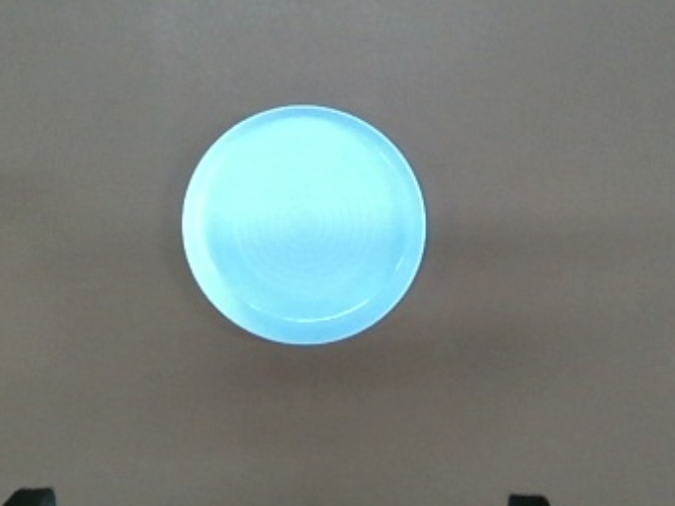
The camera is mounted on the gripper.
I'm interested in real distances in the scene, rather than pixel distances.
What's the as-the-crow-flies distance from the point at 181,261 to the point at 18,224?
Roughly 0.131 m
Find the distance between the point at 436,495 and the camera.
Roughly 0.649 m
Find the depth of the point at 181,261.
Roughly 0.608 m
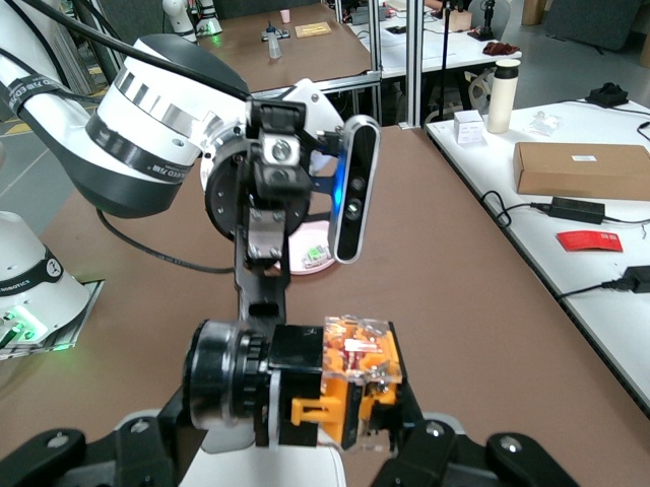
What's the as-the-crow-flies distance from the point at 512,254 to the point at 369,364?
Roughly 0.807 m
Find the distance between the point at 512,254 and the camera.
Roughly 0.832 m
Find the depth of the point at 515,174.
Roughly 1.045 m
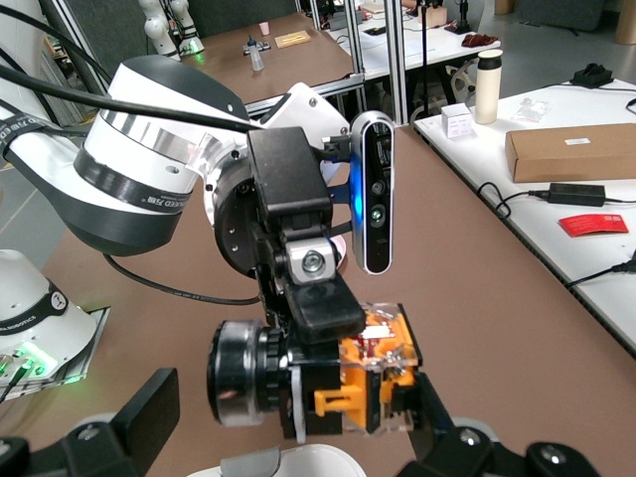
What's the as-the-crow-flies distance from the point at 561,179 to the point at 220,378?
Roughly 1.031 m
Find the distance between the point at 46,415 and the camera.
Roughly 0.703 m
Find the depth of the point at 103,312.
Roughly 0.892 m
